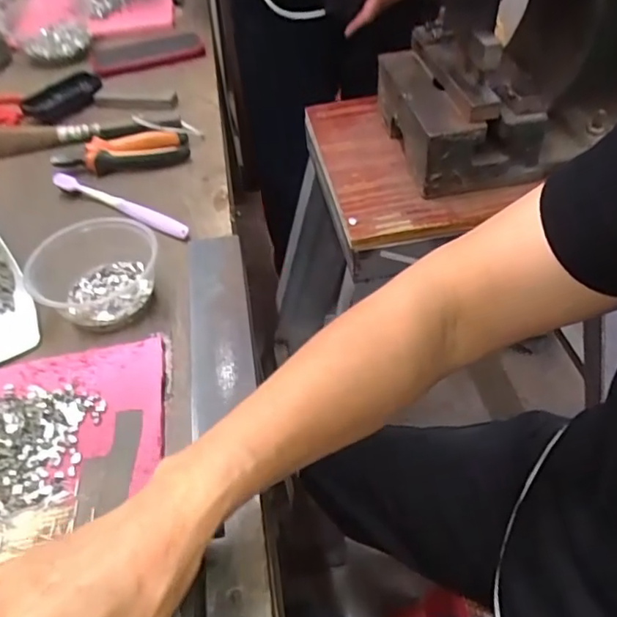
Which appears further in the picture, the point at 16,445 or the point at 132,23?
the point at 132,23

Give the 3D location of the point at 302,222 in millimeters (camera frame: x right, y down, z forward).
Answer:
(-10, -139, 895)

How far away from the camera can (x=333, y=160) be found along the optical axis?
2.225ft

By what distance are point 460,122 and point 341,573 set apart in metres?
0.790

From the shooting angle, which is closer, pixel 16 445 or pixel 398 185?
pixel 16 445

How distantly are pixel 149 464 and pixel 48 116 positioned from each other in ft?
1.936

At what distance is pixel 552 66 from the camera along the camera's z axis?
609mm

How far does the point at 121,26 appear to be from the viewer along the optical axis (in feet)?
2.941

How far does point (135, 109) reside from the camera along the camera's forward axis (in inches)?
29.25

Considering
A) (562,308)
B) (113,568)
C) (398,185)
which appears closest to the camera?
(113,568)

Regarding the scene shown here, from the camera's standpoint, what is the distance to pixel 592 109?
2.051 ft

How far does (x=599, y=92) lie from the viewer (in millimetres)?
603

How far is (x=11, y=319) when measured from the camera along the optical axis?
48.2 cm

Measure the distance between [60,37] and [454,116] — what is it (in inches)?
23.28

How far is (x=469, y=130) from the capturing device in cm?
56.5

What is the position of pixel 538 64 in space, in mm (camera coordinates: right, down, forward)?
(263, -279, 633)

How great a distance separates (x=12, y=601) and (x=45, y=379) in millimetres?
212

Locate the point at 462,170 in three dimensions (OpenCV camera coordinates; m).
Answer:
(0.166, -0.149, 0.597)

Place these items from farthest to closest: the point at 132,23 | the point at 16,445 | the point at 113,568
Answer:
1. the point at 132,23
2. the point at 16,445
3. the point at 113,568

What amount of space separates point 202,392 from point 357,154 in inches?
15.61

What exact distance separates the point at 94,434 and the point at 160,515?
14.9cm

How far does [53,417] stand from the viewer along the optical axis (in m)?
0.393

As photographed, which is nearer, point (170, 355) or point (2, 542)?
point (2, 542)
